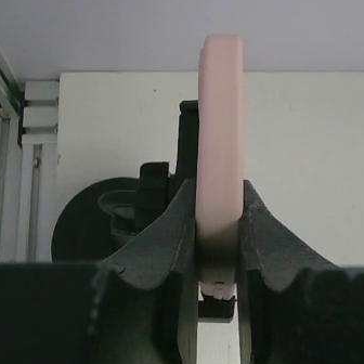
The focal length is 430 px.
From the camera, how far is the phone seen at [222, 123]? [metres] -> 0.120 metres
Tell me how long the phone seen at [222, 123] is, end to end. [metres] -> 0.078 metres
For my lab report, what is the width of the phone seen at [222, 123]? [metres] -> 0.012 metres
